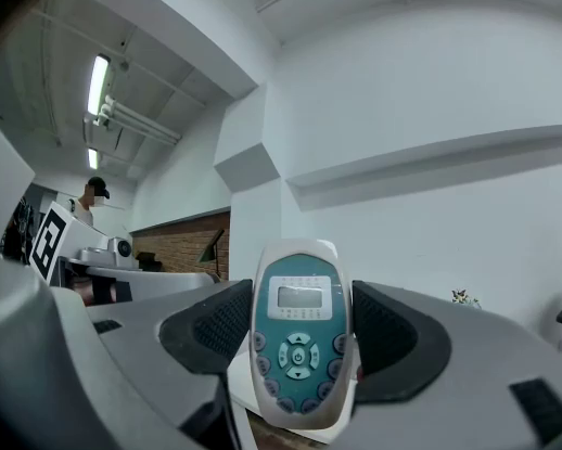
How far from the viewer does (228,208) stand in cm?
124.6

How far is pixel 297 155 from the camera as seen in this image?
0.838 metres

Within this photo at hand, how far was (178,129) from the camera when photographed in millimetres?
2420

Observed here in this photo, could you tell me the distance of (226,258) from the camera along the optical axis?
50.06 inches

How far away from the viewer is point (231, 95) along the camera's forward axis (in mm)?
1000

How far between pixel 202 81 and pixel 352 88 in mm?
2071

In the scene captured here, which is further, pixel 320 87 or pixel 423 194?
pixel 320 87

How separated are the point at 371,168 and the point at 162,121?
330.9 cm

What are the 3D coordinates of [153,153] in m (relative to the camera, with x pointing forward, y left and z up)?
(3.079, 2.951, 1.513)

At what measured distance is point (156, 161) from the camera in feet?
10.152

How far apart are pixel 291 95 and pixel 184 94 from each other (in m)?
1.936

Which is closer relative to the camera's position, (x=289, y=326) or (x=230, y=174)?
(x=289, y=326)

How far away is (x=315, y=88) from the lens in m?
0.831

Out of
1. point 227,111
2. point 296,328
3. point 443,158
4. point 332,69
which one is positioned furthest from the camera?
point 227,111

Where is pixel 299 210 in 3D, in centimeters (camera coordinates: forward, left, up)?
(95.3, -11.1, 8.2)

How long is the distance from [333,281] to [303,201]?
0.910 m

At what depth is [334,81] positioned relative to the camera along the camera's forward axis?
29.65 inches

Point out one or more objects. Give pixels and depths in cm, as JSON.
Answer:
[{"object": "remote control", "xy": [297, 339], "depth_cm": 7.8}]
